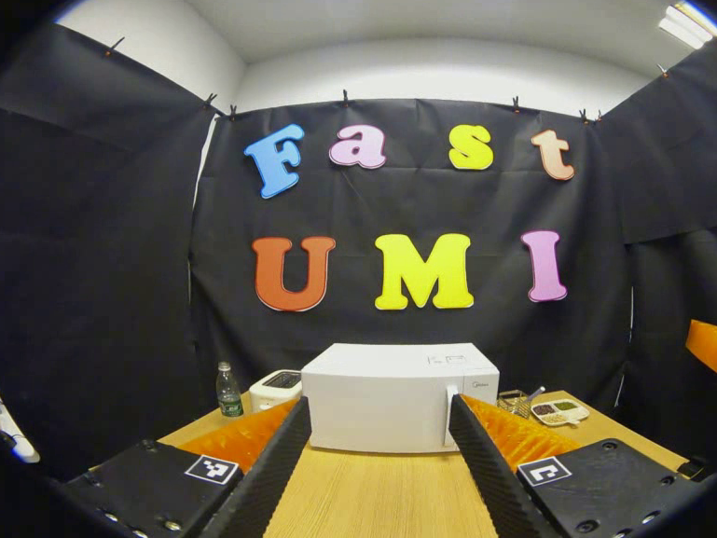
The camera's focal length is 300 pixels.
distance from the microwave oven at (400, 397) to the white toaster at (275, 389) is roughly 29.0cm
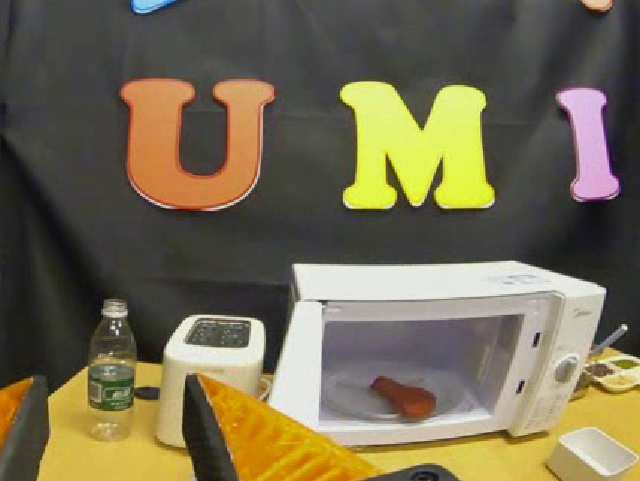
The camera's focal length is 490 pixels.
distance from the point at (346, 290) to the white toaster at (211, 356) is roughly 17.6cm
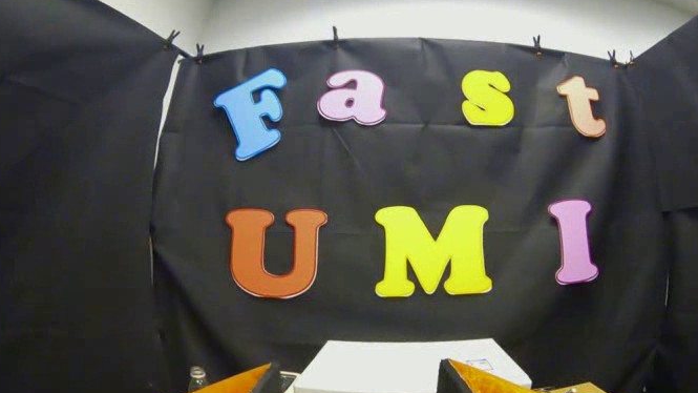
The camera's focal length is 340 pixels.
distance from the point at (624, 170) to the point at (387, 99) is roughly 85.8cm
